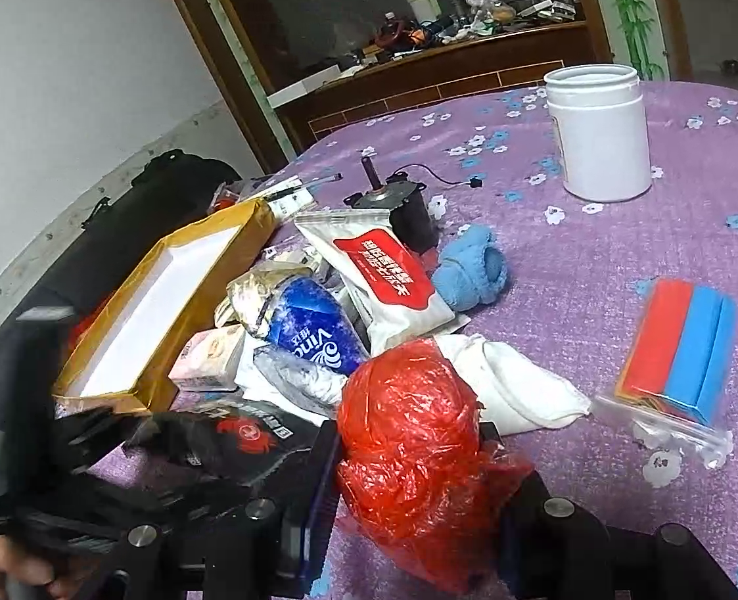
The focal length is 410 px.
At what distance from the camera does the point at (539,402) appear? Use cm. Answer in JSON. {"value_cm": 17.7}
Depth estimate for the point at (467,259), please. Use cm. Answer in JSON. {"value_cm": 23.8}
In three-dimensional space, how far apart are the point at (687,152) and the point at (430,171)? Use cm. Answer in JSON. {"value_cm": 30.2}
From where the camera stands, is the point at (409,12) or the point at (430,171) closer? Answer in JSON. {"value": "point at (430,171)"}
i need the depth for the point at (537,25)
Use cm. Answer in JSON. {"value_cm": 90.7}
